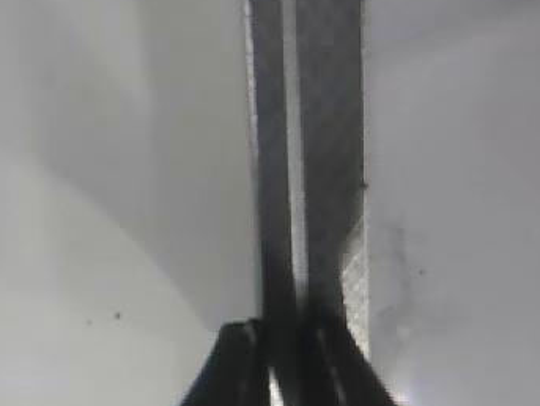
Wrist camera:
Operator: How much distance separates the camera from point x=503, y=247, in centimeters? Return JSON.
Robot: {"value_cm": 16.8}
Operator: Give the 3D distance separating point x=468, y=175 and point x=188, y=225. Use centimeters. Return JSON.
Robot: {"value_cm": 6.0}
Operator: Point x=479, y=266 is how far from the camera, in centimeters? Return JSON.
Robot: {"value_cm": 16.9}
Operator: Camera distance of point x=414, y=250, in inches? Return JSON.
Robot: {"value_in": 6.5}
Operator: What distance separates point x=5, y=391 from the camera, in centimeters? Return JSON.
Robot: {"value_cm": 18.1}
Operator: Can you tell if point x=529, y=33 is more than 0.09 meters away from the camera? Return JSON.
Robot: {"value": true}
